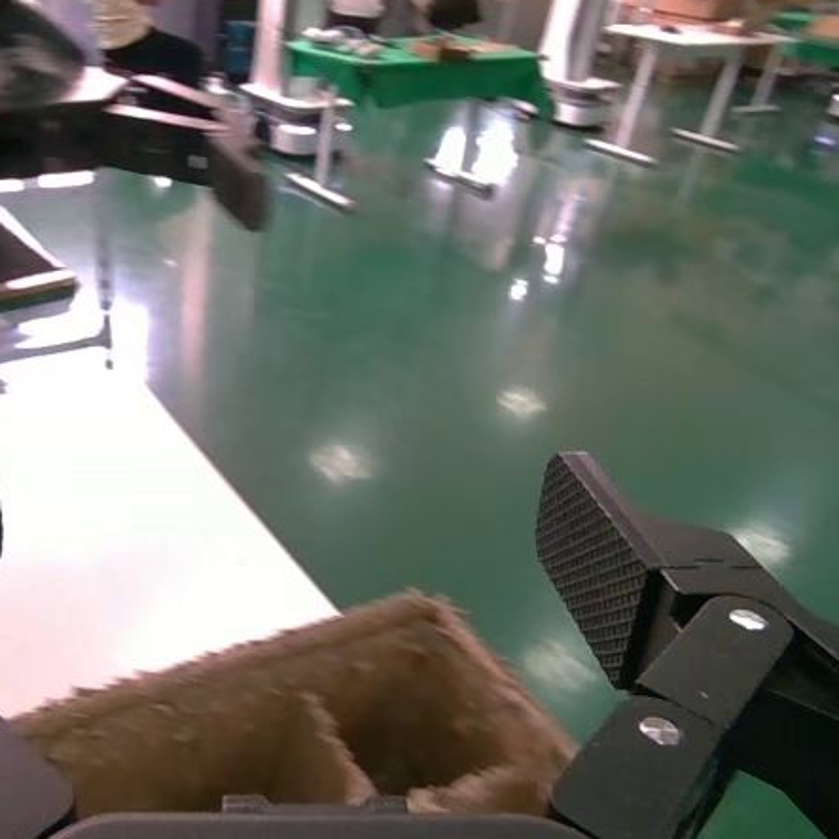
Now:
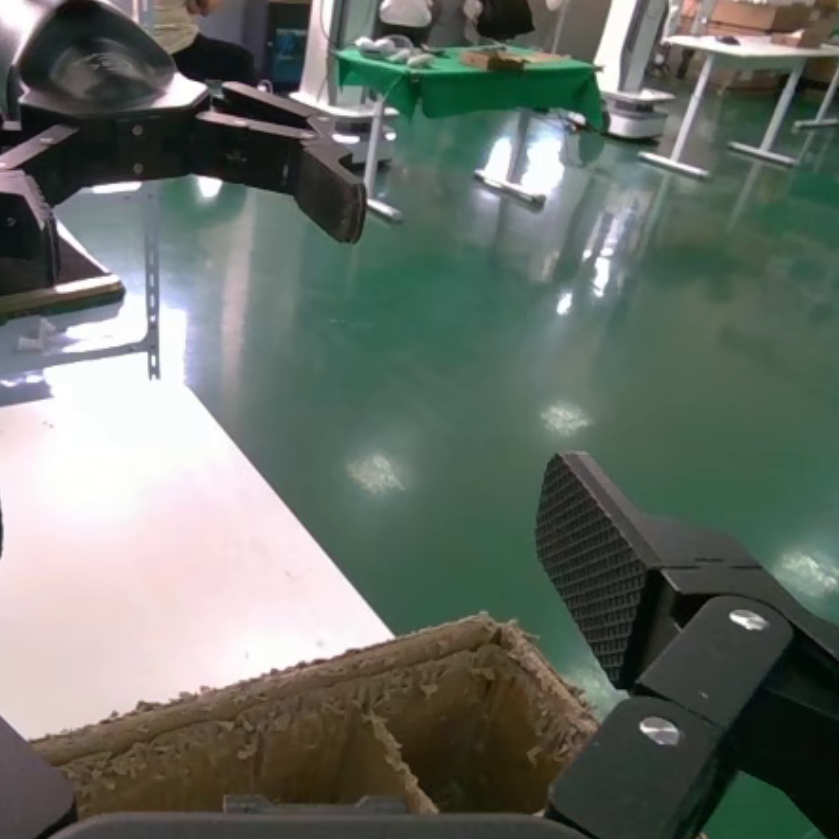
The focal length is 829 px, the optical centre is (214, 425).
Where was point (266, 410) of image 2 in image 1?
[225, 402]
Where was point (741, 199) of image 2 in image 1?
[686, 185]
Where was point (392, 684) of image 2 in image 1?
[327, 662]
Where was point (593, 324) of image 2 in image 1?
[547, 310]
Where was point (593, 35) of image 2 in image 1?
[539, 24]
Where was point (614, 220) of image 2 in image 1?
[564, 207]
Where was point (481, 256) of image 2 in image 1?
[436, 245]
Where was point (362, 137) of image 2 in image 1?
[315, 128]
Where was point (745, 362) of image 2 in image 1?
[691, 343]
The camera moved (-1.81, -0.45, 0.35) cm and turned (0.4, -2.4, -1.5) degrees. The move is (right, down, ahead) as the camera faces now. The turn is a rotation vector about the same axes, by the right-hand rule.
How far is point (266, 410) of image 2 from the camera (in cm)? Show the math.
Match in image 1: (225, 402)
Lens distortion: small
With the camera's turn undone = (225, 402) rotated by (-0.4, 2.4, 1.5) degrees = (260, 409)
Parallax in x = 260 - 266 = -6 px, too small to triangulate
Estimated depth ≈ 243.3 cm
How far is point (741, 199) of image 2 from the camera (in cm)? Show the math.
Match in image 1: (686, 185)
Lens distortion: small
With the camera's turn undone = (686, 185) rotated by (-0.4, 2.4, 1.5) degrees = (738, 198)
Parallax in x = 738 - 741 = -3 px, too small to triangulate
Estimated depth ≈ 422.3 cm
